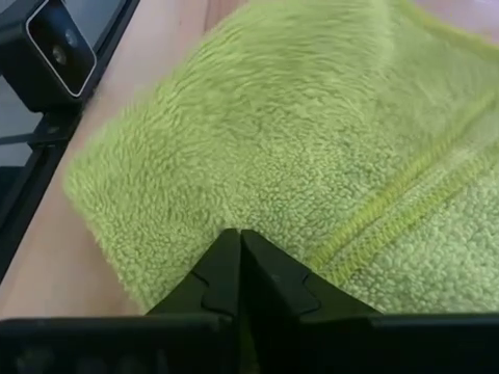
**Tell the distance of the fingers tips to the fluffy cloth at pixel <238, 213>. [cm]**
The distance from the fingertips to the fluffy cloth at pixel <238, 213> is 1.2cm.

**Are the gripper and the stitched hem at pixel <404, 197> aligned to within 3.2cm?**
no

**how much further does the gripper need to advance to be level with the stitched hem at pixel <404, 197>
[cm]**
The forward distance from the fingertips along the approach axis to the stitched hem at pixel <404, 197> is 0.6cm.

